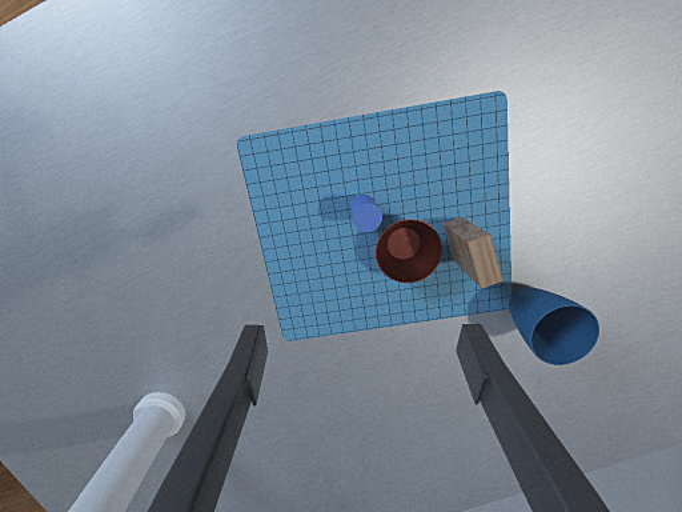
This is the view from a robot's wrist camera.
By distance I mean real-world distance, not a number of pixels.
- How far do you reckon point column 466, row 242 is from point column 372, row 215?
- about 13 cm
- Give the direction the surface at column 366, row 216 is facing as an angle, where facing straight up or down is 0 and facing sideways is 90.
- about 0°
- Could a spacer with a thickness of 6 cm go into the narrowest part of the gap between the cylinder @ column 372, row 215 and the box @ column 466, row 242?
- yes
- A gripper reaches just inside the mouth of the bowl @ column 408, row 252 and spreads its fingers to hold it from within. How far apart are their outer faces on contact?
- about 10 cm
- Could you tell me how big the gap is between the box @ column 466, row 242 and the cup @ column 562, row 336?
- about 9 cm
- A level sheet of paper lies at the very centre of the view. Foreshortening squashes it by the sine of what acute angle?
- about 73°
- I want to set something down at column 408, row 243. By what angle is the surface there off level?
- about 0°
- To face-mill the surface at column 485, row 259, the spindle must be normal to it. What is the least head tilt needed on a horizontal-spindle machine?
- about 90°
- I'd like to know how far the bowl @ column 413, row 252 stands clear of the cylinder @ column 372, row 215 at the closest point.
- about 2 cm
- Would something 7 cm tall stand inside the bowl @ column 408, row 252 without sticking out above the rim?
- no
